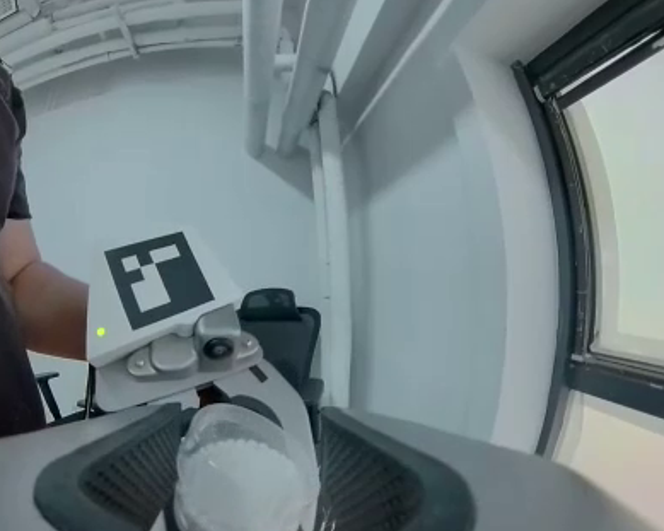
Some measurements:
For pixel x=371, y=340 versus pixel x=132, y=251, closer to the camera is pixel x=132, y=251.
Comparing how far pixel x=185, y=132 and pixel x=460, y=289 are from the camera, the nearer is pixel x=460, y=289.
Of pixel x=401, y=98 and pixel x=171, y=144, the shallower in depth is pixel x=401, y=98.
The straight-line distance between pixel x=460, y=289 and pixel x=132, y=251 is 2.6 ft.
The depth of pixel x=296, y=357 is 4.2 ft.
